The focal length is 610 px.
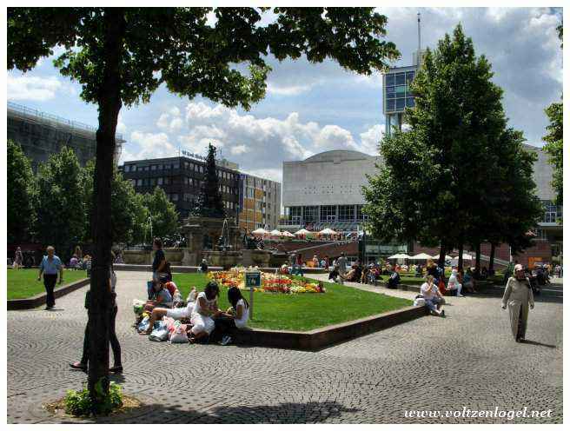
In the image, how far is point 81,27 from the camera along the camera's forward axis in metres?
8.10

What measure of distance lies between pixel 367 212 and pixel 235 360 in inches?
1044

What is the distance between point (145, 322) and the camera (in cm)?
1299

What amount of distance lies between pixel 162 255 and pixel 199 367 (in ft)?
23.0

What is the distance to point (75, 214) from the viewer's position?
5834cm

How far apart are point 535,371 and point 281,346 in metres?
4.37

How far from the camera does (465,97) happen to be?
109 feet

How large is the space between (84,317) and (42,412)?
8882 mm

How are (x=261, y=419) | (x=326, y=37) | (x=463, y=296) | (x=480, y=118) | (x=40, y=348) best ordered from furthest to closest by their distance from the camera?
(x=480, y=118)
(x=463, y=296)
(x=40, y=348)
(x=326, y=37)
(x=261, y=419)

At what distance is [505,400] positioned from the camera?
7.57 meters

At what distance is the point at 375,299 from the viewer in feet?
68.4

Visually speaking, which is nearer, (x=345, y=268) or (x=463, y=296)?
(x=463, y=296)

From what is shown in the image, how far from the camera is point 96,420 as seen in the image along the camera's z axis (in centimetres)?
636

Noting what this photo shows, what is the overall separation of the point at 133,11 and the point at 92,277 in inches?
129

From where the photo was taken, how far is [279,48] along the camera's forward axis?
313 inches

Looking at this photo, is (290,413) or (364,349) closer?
(290,413)

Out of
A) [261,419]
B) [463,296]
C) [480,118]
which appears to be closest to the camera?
[261,419]

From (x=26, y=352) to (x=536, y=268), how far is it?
140 feet

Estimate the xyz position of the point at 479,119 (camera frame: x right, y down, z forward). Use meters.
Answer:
(10.71, -5.30, 33.66)

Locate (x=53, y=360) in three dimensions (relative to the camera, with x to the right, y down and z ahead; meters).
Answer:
(-3.64, 2.28, 9.59)

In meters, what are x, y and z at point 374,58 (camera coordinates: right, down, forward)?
(1.20, -2.10, 8.17)

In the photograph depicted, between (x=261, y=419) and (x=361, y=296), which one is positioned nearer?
(x=261, y=419)

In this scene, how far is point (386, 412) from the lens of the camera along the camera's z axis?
6.86 m
